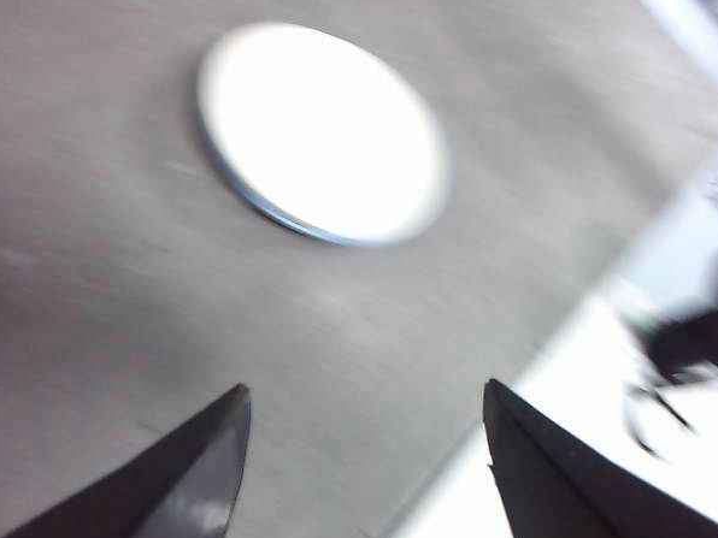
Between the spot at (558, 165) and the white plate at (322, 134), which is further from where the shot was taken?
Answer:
I think the spot at (558, 165).
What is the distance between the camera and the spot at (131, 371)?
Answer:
Roughly 34.2 centimeters from the viewpoint.
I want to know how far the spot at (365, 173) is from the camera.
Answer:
Roughly 48.2 centimeters.
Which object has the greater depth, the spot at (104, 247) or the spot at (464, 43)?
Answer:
The spot at (464, 43) is further.
